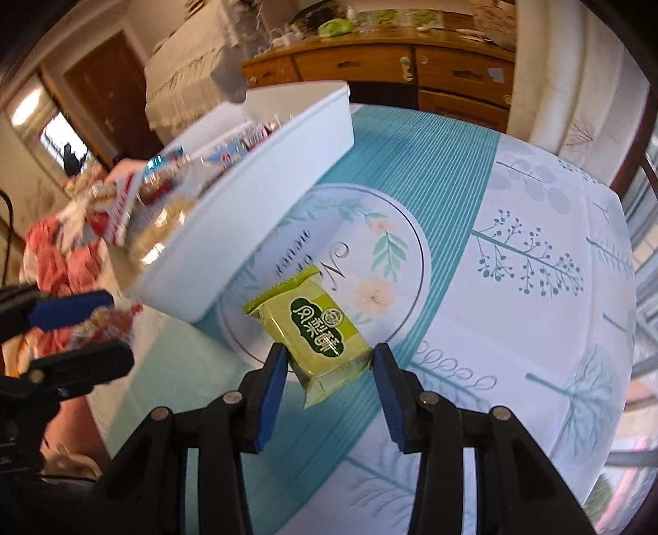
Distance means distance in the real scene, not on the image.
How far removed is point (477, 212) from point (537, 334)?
0.12 meters

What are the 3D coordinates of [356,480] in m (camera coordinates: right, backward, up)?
(0.019, -0.124, -0.142)

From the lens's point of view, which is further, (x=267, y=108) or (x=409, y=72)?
(x=409, y=72)

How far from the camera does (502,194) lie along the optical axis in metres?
0.21

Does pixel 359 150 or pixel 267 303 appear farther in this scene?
pixel 359 150

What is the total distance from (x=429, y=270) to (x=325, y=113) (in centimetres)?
18.4

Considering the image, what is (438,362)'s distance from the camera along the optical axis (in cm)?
15.5

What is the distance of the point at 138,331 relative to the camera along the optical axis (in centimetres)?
24.2

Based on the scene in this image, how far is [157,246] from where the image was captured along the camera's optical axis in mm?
184

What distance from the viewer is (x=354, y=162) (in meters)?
0.28

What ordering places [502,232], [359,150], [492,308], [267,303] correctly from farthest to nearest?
[359,150] > [502,232] > [492,308] > [267,303]

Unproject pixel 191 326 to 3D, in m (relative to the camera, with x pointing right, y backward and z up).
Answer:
(-0.139, -0.223, -0.058)

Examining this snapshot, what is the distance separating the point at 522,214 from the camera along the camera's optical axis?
0.634 feet

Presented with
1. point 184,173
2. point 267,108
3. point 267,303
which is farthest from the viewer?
point 267,108

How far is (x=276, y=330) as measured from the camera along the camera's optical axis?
12.1 centimetres

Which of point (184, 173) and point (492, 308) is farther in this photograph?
point (184, 173)

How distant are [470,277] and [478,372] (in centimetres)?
7.5

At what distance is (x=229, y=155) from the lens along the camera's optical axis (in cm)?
33.2

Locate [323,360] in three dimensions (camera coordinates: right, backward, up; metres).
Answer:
(-0.003, -0.110, -0.043)

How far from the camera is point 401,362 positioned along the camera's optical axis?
16.2cm

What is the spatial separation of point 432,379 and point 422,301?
0.06 meters

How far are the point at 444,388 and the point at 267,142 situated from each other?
0.23 m

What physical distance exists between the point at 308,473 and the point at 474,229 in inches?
9.48
